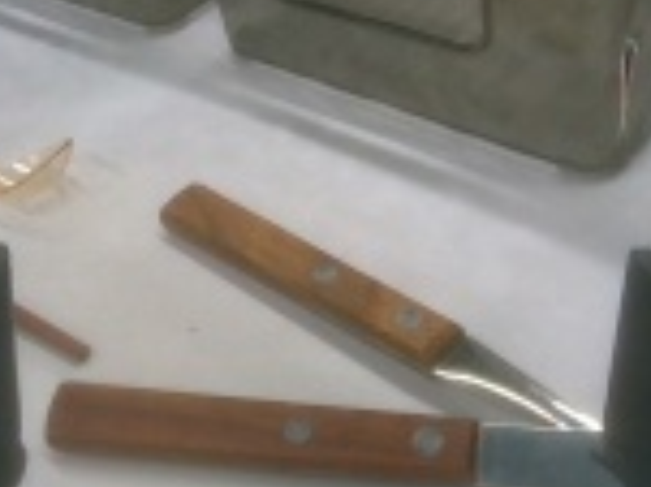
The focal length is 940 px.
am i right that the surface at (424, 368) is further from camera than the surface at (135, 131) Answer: No
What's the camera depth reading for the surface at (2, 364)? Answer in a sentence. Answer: The surface at (2, 364) has a depth from the camera of 8.9 cm.
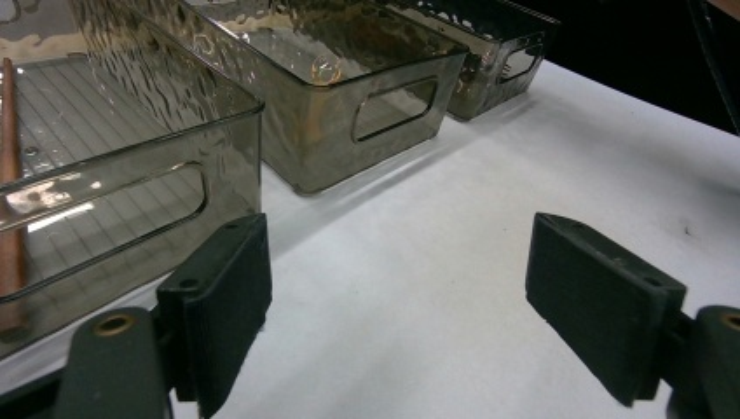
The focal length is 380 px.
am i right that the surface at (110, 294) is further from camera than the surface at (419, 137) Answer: No
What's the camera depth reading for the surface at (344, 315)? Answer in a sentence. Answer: The surface at (344, 315) has a depth from the camera of 18.7 cm.
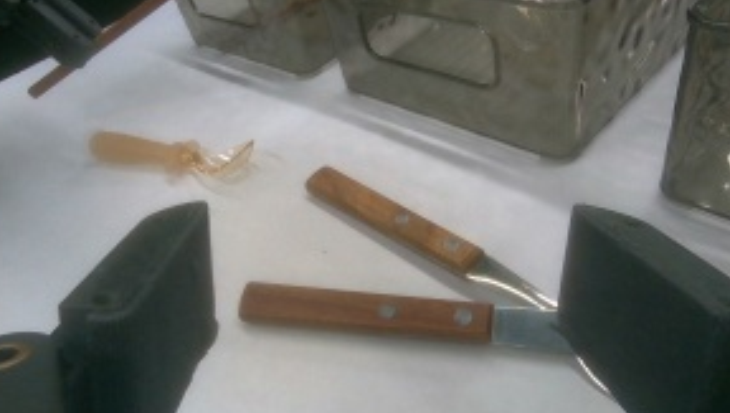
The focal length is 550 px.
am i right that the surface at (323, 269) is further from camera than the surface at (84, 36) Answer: No
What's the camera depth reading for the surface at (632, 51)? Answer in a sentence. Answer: The surface at (632, 51) has a depth from the camera of 25.0 cm.
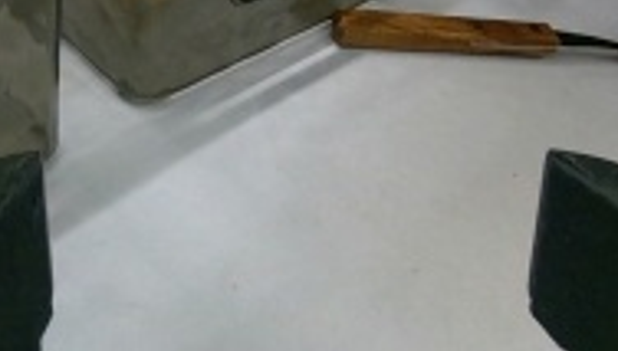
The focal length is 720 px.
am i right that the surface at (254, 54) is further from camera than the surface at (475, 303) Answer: Yes
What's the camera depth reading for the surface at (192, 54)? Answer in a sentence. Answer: The surface at (192, 54) has a depth from the camera of 23.7 cm.
